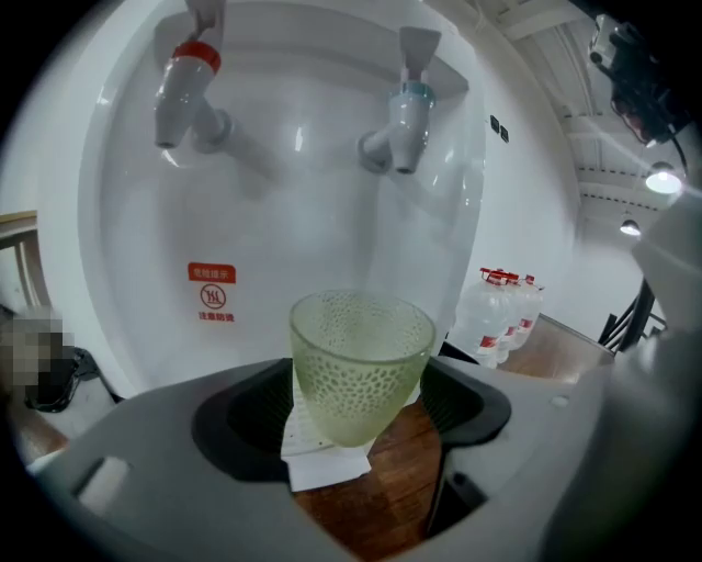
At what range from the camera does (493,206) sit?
2.366ft

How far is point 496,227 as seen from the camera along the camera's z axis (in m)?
0.765

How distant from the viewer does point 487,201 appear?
0.701m

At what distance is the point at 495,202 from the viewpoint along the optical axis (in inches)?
28.33
